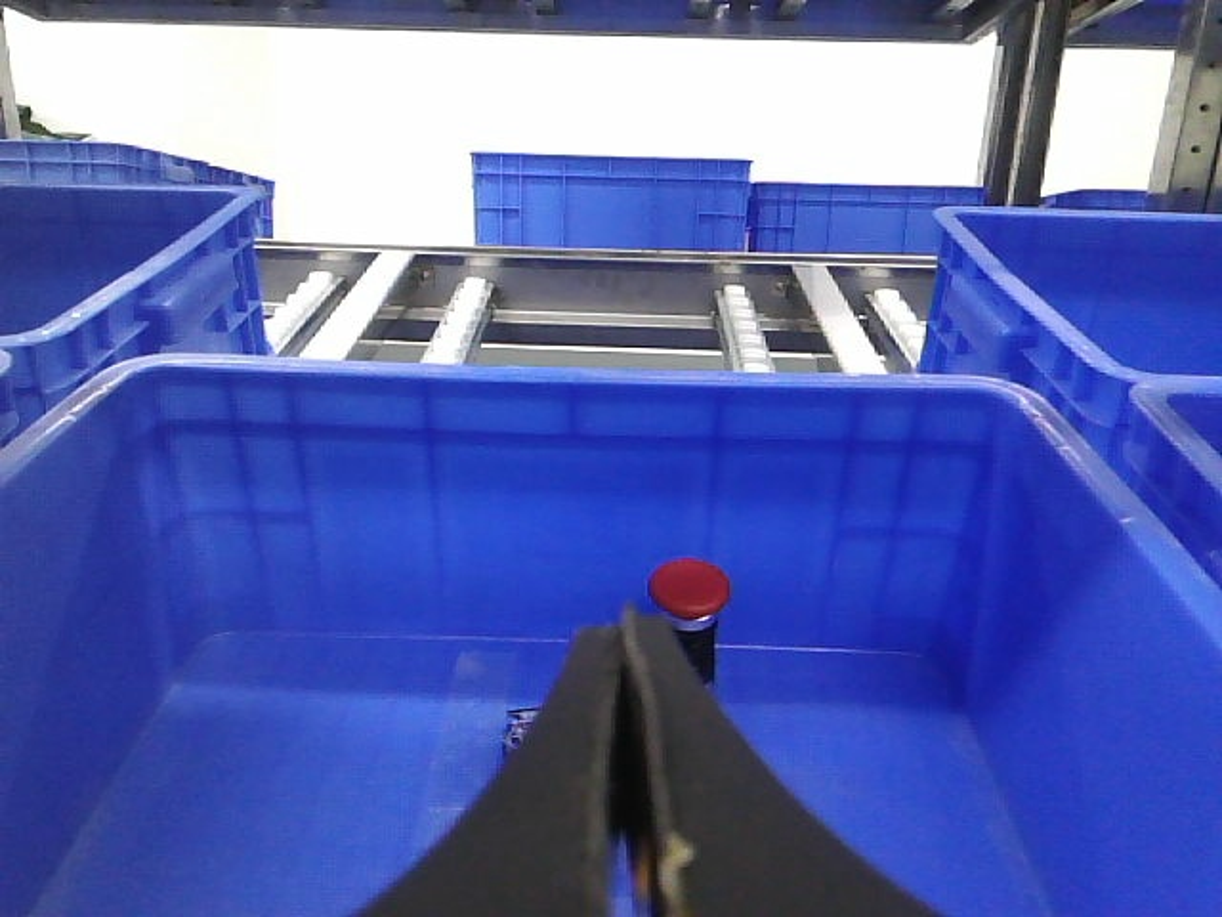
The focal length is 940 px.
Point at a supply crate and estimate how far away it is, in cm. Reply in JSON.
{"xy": [548, 201], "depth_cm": 142.7}
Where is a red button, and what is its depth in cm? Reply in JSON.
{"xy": [690, 587], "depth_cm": 43.5}
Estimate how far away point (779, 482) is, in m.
0.46
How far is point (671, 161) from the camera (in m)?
1.41
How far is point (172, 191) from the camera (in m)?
0.73
